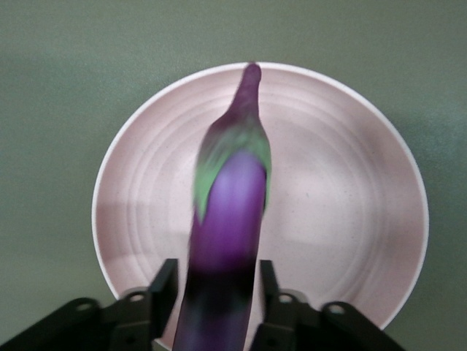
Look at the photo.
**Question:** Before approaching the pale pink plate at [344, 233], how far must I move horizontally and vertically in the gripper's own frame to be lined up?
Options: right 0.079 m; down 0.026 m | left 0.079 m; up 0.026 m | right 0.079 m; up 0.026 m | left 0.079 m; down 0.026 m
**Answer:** right 0.079 m; up 0.026 m

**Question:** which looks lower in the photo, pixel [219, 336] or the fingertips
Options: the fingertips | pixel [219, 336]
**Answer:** pixel [219, 336]

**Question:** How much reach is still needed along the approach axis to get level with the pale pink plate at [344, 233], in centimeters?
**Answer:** 1.6 cm

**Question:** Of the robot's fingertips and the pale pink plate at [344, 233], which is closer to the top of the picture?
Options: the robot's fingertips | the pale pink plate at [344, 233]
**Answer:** the pale pink plate at [344, 233]

